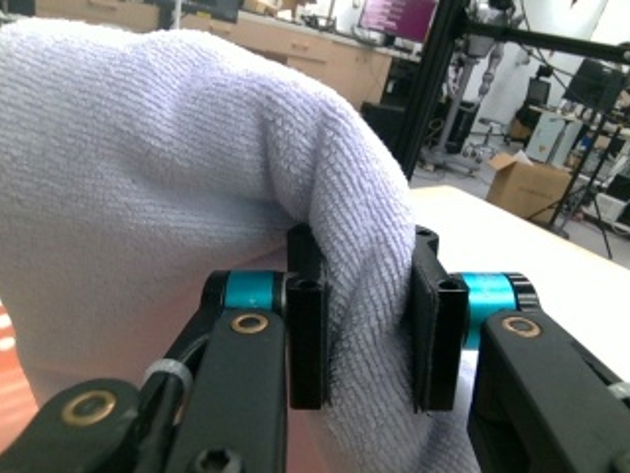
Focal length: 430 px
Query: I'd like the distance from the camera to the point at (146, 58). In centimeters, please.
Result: It's roughly 10.8 centimetres from the lens.
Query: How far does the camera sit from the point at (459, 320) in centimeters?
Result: The camera is 7.8 centimetres from the point at (459, 320).
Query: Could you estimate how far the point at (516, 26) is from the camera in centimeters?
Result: 134.4 centimetres, roughly.
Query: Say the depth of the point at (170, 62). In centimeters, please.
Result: Roughly 10.7 centimetres.
